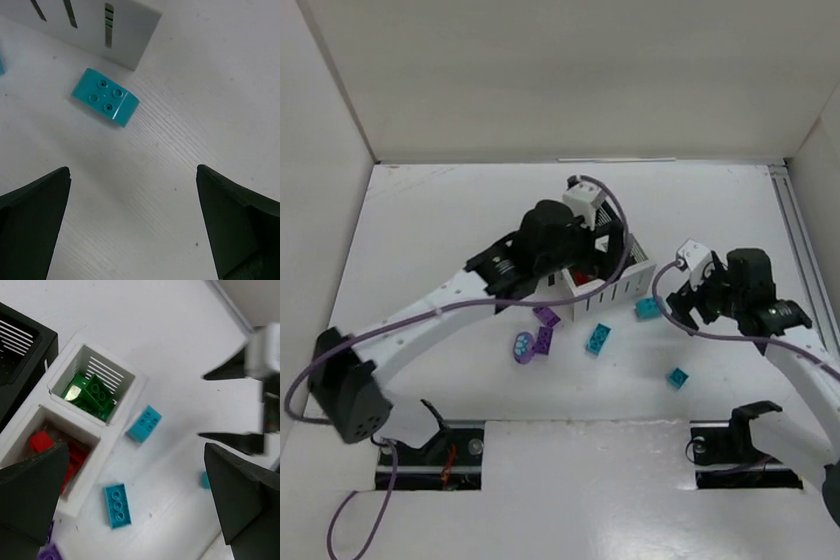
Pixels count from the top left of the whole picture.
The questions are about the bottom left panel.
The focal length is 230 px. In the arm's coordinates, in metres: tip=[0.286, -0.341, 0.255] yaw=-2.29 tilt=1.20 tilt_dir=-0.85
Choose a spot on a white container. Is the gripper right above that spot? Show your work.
White container: pixel (107, 432)
Spot straight below the gripper: (105, 465)
Gap right in the picture ≈ 0.001 m
Gap up in the picture ≈ 0.037 m
Picture right, in the arm's axes = (cos(yaw), sin(yaw)) = (cos(-2.29), sin(-2.29)) = (-0.659, -0.752)
Picture up, in the arm's axes = (-sin(yaw), cos(yaw)) = (0.752, -0.659)
Move = gap right * picture right + gap up * picture up = 0.001 * (-0.659, -0.752) + 0.037 * (0.752, -0.659) = (0.027, -0.025) m
New position = tip + move = (0.286, -0.341) + (0.027, -0.025) = (0.313, -0.366) m
Distance to move = sqrt(0.027^2 + (-0.025)^2) = 0.037 m
Lined up (within 0.02 m)? 0.037 >= 0.02, so no
